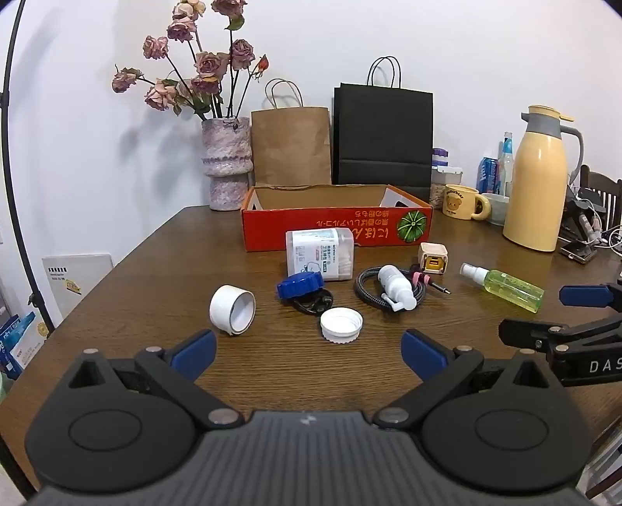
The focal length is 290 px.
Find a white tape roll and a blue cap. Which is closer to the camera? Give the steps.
White tape roll: at (232, 306), depth ~ 26.2 cm
Blue cap: at (301, 283), depth ~ 31.3 cm
Compare the depths: 26.2 < 31.3
Closer: white tape roll
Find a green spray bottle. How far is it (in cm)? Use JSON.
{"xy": [500, 283], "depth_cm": 32.2}
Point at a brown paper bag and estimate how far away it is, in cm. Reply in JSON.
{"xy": [290, 137], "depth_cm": 72.0}
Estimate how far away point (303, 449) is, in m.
0.048
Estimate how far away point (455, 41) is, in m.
0.653
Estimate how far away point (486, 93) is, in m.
0.726
